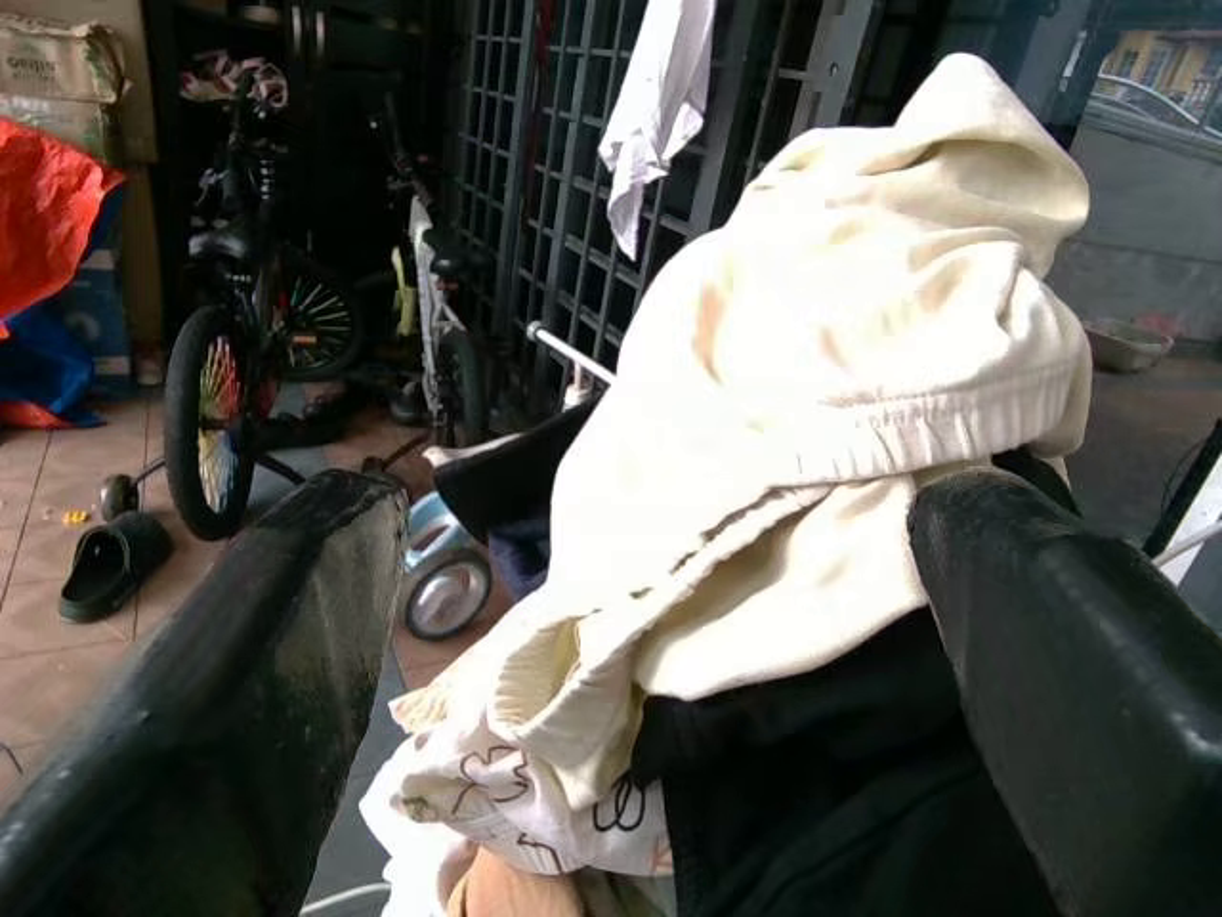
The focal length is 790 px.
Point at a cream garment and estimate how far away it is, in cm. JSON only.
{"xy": [863, 339], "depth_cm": 21.7}
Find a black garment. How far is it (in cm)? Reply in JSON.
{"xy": [829, 791], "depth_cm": 20.6}
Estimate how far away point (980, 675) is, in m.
0.087
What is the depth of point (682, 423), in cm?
24.8
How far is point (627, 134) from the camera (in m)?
1.361
